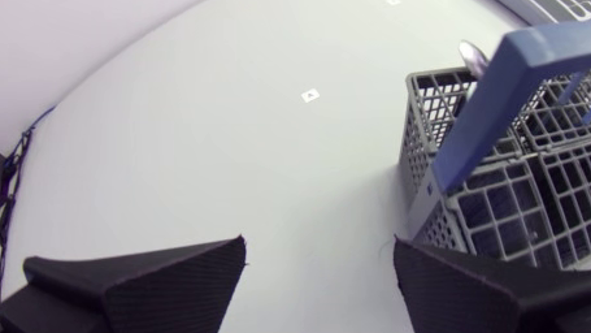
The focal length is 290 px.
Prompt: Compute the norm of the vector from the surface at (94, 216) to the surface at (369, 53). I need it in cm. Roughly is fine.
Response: 42 centimeters

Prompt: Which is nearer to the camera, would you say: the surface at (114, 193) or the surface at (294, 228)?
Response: the surface at (294, 228)

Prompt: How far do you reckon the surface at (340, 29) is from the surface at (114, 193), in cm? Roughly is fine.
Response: 38 centimeters

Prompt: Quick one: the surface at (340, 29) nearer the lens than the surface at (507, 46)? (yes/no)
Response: no

